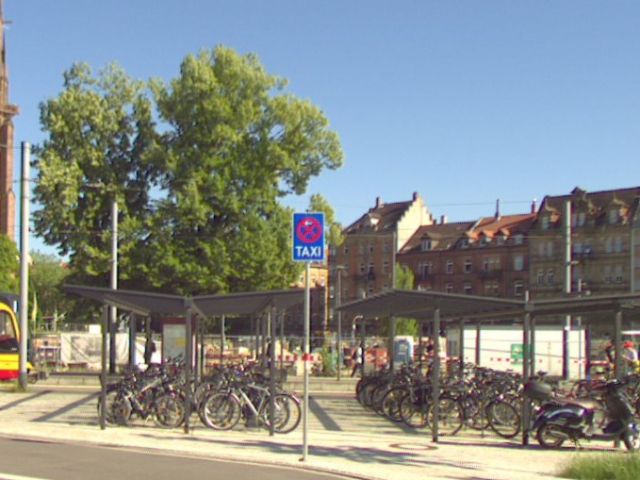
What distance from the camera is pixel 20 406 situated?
22.2 meters

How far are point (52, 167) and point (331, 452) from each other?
160 feet

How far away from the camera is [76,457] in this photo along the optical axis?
1210 cm

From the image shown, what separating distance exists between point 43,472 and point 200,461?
2.16 meters

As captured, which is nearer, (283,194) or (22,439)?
(22,439)

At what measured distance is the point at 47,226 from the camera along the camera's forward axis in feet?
195

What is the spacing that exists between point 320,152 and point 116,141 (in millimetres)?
15812

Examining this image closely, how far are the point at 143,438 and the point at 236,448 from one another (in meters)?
2.22

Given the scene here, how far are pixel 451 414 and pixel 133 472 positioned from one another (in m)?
8.08

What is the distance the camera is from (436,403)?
16788mm

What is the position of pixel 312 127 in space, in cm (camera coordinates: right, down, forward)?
(-67, -681, 6112)

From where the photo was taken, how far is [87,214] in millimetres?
59366

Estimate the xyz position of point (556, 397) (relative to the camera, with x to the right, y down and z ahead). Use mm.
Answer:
(3742, 2520, 16269)

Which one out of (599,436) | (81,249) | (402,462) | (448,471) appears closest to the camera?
(448,471)

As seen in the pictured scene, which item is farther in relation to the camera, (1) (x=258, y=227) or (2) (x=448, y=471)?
(1) (x=258, y=227)

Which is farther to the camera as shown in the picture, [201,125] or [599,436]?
[201,125]

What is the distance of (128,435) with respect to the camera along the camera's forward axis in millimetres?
15915

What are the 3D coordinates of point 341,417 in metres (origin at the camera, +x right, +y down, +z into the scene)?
(0.44, 3.88, 21.54)

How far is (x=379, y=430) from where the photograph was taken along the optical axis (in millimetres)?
18520

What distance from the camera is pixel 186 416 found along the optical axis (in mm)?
16933

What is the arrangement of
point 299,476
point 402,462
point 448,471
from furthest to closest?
point 402,462 → point 448,471 → point 299,476

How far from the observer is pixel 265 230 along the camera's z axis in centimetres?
6002

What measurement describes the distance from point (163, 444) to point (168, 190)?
5265 cm
